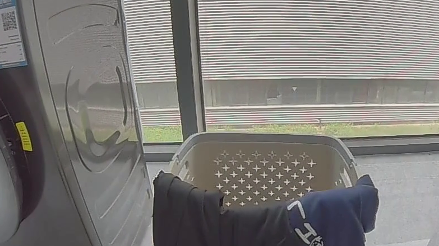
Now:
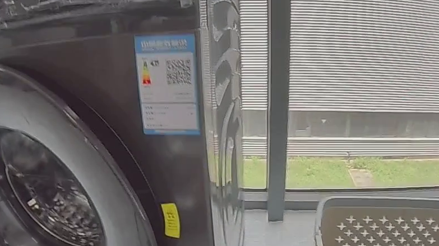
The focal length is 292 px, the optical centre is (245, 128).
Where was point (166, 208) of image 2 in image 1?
[19, 126]
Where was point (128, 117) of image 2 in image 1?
out of view
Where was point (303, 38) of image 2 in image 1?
out of view
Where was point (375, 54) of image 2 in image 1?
[283, 7]
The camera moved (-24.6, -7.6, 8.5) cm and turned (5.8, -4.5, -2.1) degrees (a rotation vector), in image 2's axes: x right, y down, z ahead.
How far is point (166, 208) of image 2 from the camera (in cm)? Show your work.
Match in image 1: (19, 126)
Lens distortion: too large to triangulate
Depth by eye: about 36.1 cm
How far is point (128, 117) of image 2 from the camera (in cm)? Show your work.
Match in image 1: out of view, so can't triangulate
Depth by eye: about 32.3 cm
